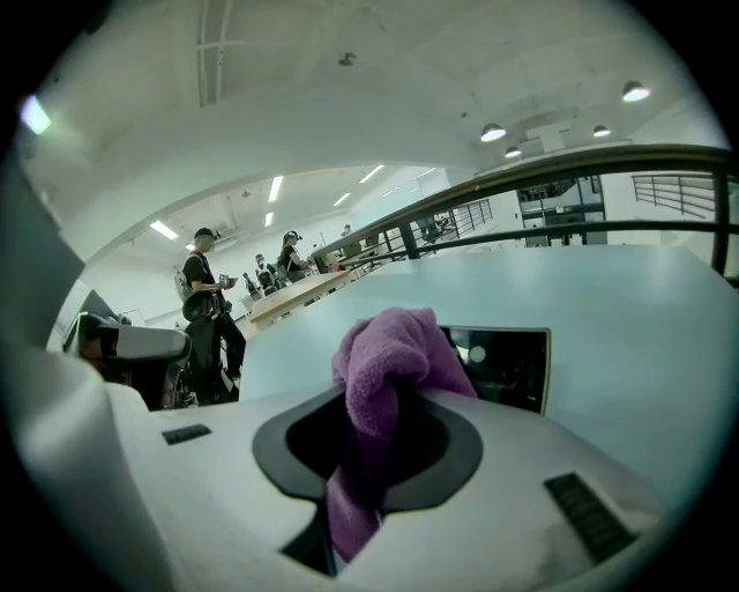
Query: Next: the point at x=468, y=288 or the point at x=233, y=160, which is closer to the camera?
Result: the point at x=468, y=288
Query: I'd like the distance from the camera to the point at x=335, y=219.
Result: 582cm
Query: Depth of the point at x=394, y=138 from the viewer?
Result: 253cm
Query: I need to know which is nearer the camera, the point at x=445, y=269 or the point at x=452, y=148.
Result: the point at x=445, y=269
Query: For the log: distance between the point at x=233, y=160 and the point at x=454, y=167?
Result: 492cm
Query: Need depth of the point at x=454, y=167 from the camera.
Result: 385cm
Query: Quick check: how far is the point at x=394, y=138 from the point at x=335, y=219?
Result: 369cm
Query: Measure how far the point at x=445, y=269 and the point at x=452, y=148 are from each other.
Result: 490cm
